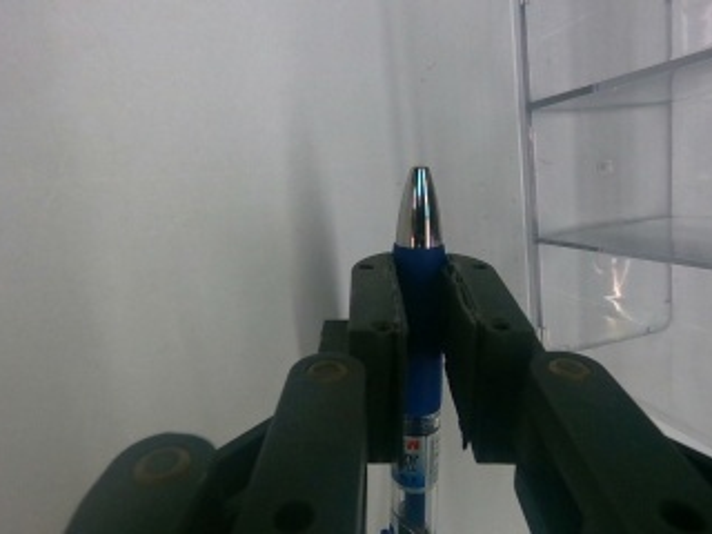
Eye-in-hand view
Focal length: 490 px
Query: Depth estimate for pixel <443, 36>, please. (Unit: centimetres) Leave out the unit.
Result: 14.2
Query: Depth estimate for the blue pen located at <419, 219>, please. (Unit: centimetres) Leave out the unit.
Result: 10.1
Query: Depth estimate for pixel <559, 65>, please. (Unit: centimetres) Leave out the unit.
Result: 15.2
Query: Depth estimate for pixel <239, 406>, please. (Unit: centimetres) Leave out the unit.
Result: 14.3
Query: Depth estimate for pixel <475, 74>, please. (Unit: centimetres) Leave out the unit.
Result: 14.6
Query: Depth estimate for pixel <332, 383>, please. (Unit: centimetres) Leave out the unit.
Result: 6.9
Query: Distance between the blue pen located at <419, 219> and pixel <239, 406> please
(Unit: centimetres) Leave out the unit.
Result: 8.1
